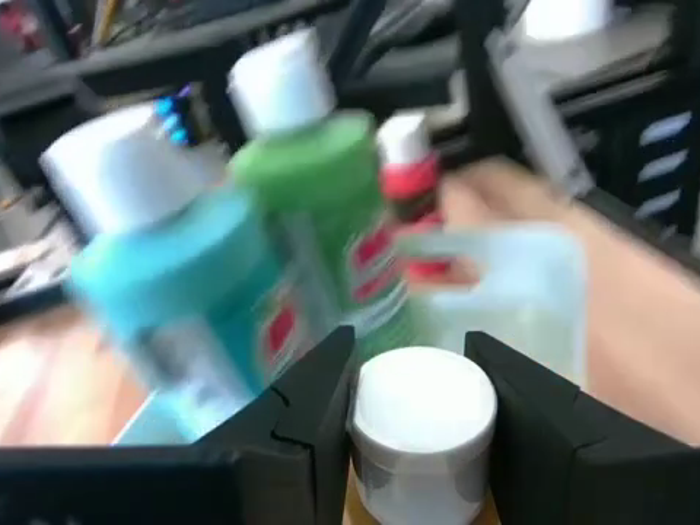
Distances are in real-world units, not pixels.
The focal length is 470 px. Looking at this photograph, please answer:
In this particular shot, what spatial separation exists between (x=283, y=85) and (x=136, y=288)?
74 mm

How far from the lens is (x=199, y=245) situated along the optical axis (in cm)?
11.1

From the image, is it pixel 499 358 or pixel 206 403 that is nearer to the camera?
pixel 499 358

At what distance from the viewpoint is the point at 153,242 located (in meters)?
0.11

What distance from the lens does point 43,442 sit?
28.2 centimetres

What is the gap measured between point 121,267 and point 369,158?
0.265 ft

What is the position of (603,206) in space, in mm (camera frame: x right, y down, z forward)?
(185, -41, 337)

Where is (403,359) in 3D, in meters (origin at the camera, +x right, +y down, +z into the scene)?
(0.010, 0.019, 0.091)

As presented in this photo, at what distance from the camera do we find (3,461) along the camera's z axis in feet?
0.12

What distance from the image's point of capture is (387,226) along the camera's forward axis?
0.16 metres

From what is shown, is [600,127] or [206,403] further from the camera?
[600,127]

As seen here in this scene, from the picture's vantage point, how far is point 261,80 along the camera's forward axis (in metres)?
0.14

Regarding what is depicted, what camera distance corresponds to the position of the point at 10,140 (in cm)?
33.6

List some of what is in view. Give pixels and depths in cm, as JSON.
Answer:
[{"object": "brown paint bottle", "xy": [423, 416], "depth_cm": 7.9}]

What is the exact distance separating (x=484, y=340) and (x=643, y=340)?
178 mm

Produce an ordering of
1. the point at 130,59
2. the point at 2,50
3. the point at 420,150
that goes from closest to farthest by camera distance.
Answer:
1. the point at 420,150
2. the point at 2,50
3. the point at 130,59

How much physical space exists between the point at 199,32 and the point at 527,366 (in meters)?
0.80

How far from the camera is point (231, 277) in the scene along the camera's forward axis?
0.377 feet
